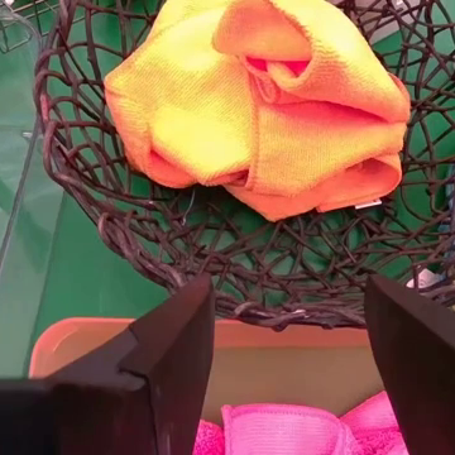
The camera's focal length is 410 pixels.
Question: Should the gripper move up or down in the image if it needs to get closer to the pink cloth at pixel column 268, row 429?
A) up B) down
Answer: B) down

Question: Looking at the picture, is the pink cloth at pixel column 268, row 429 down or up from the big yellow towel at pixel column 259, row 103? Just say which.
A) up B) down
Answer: B) down

